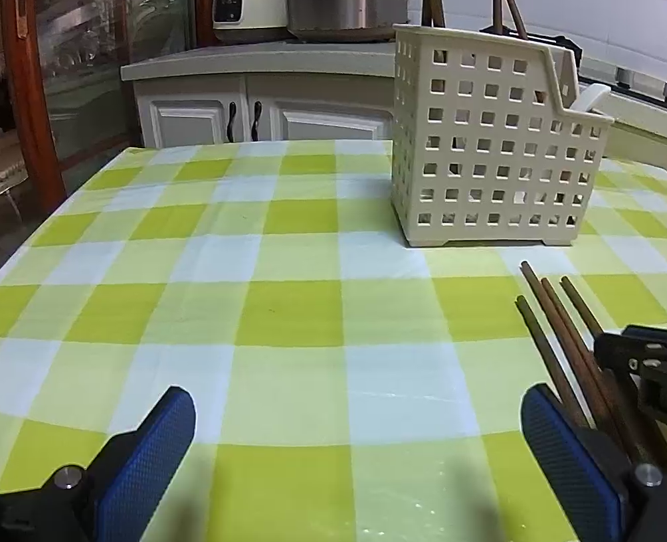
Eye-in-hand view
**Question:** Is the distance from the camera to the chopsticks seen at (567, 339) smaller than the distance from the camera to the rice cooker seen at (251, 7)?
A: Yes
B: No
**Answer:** A: Yes

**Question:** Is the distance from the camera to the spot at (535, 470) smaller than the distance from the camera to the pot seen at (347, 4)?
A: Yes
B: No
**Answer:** A: Yes

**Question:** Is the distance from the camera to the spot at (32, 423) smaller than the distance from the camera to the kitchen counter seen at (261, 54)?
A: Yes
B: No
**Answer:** A: Yes

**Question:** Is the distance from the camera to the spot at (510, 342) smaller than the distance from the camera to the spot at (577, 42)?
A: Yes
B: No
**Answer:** A: Yes

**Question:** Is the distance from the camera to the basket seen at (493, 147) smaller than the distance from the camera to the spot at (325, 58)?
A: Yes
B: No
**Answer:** A: Yes

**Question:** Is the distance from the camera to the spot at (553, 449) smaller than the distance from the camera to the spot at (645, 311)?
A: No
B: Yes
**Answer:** B: Yes

